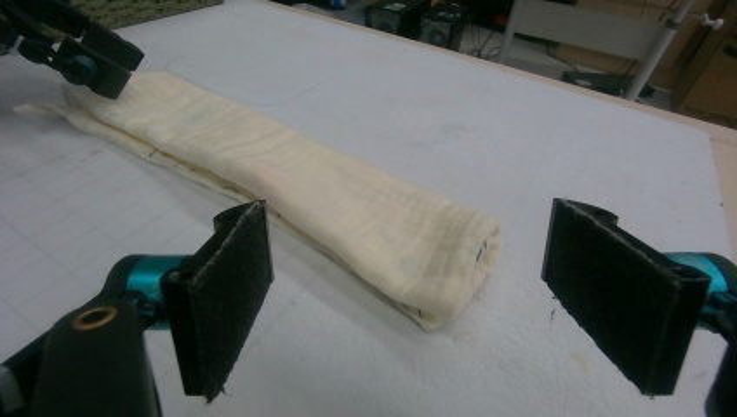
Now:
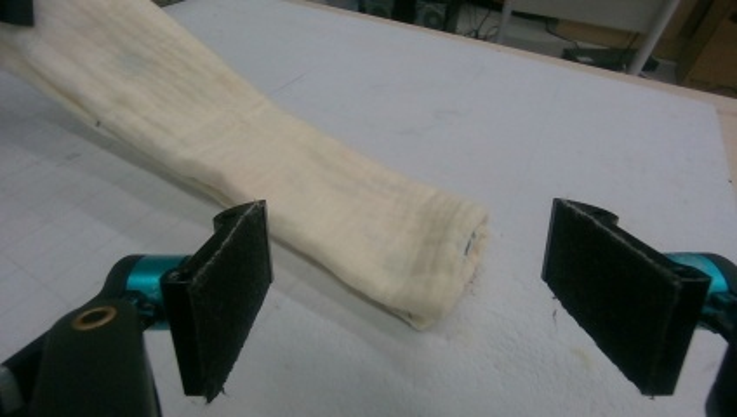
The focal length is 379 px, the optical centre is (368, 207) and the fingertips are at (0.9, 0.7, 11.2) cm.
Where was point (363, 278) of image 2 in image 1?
[379, 274]
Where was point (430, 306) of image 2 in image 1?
[441, 305]
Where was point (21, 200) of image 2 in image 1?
[47, 192]
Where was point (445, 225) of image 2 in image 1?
[459, 232]
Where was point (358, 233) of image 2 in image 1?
[376, 235]
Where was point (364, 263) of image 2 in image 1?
[380, 261]
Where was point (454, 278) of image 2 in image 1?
[465, 282]
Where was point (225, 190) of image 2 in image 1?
[243, 189]
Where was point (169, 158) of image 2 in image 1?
[191, 158]
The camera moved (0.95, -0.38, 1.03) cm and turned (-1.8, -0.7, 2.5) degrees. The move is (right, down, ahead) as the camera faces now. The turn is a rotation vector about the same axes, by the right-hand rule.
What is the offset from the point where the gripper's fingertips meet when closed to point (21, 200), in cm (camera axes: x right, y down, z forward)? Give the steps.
In image 1: (47, 192)
Lens distortion: small
Without the rotation = (47, 192) rotated by (1.8, 0.7, -2.5) degrees = (54, 194)
Parallax in x = 54 - 21 = 33 px
Pixels from centre = 54 - 368 = -314 px
Depth = (focal length * move right - pixels from centre * move ahead) / parallax = (379 * 0.95 - (-314) * 1.03) / 33 = (360.05 - (-323.42)) / 33 = 683.47 / 33 = 20.7 cm
Right of the camera = (x - centre x) * depth / focal length = (21 - 368) * 20.7 / 379 = -19.0 cm
Down from the camera = (y - centre y) * depth / focal length = (200 - 207) * 20.7 / 379 = -0.4 cm
Offset = (right, down, depth) - fingertips = (-19.0, -0.4, 20.7) - (0.9, 0.7, 11.2) = (-19.9, -1.1, 9.5) cm
Would closing now pinch that exact spot? no
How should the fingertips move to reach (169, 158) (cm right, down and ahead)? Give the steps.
In image 1: (191, 158)
Lens distortion: small
Without the rotation = (191, 158) rotated by (1.8, 0.7, -2.5) degrees = (194, 154)
Parallax in x = 194 - 169 = 25 px
Pixels from centre = 194 - 368 = -174 px
Depth = (focal length * move right - pixels from centre * move ahead) / parallax = (379 * 0.95 - (-174) * 1.03) / 25 = (360.05 - (-179.22)) / 25 = 539.27 / 25 = 21.6 cm
Right of the camera = (x - centre x) * depth / focal length = (169 - 368) * 21.6 / 379 = -11.3 cm
Down from the camera = (y - centre y) * depth / focal length = (158 - 207) * 21.6 / 379 = -2.8 cm
Offset = (right, down, depth) - fingertips = (-11.3, -2.8, 21.6) - (0.9, 0.7, 11.2) = (-12.2, -3.5, 10.4) cm
Would closing now pinch that exact spot? no
